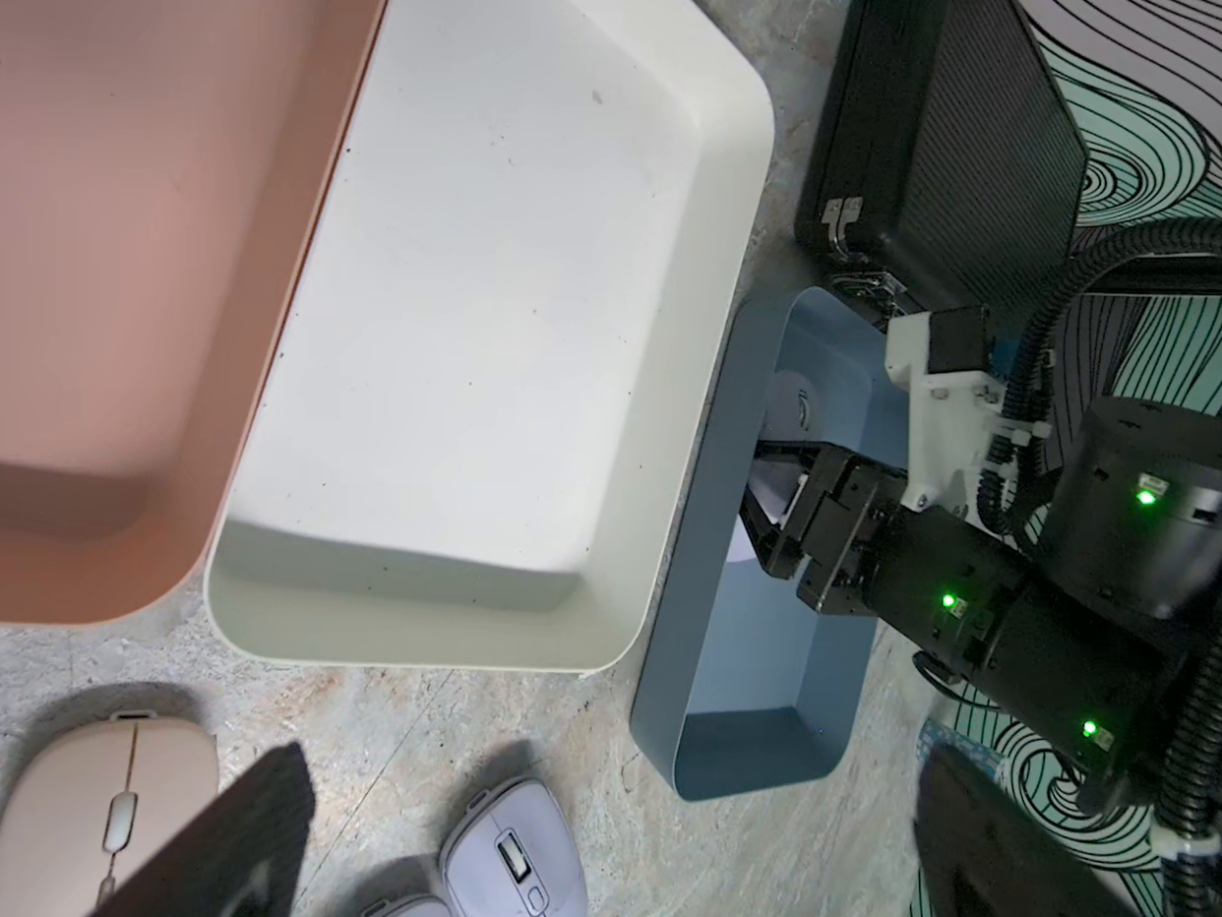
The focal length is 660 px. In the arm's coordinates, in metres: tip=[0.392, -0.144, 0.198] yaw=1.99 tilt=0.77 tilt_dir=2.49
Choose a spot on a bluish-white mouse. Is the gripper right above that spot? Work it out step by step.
Bluish-white mouse: at (508, 859)
Where the gripper would land: (276, 493)
Error right in the image ≈ 0.079 m
Error up in the image ≈ -0.165 m
Image right, in the arm's axes = (cos(yaw), sin(yaw)) = (cos(1.99), sin(1.99)) = (-0.407, 0.913)
Image up, in the arm's axes = (-sin(yaw), cos(yaw)) = (-0.913, -0.407)
Move = error right × image right + error up × image up = 0.079 × (-0.407, 0.913) + (-0.165) × (-0.913, -0.407) = (0.118, 0.139) m
New position = tip + move = (0.392, -0.144) + (0.118, 0.139) = (0.510, -0.005) m
Distance to move = √(0.118² + 0.139²) = 0.182 m
Lined up (within 0.02 m)? 0.182 ≥ 0.02, so no
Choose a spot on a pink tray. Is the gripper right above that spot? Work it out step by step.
Pink tray: at (29, 10)
Where the gripper would land: (276, 493)
Error right in the image ≈ -0.055 m
Error up in the image ≈ 0.137 m
Image right, in the arm's axes = (cos(yaw), sin(yaw)) = (cos(1.99), sin(1.99)) = (-0.407, 0.913)
Image up, in the arm's axes = (-sin(yaw), cos(yaw)) = (-0.913, -0.407)
Move = error right × image right + error up × image up = -0.055 × (-0.407, 0.913) + 0.137 × (-0.913, -0.407) = (-0.103, -0.106) m
New position = tip + move = (0.392, -0.144) + (-0.103, -0.106) = (0.289, -0.250) m
Distance to move = √((-0.103)² + (-0.106)²) = 0.148 m
Lined up (within 0.02 m)? 0.148 ≥ 0.02, so no
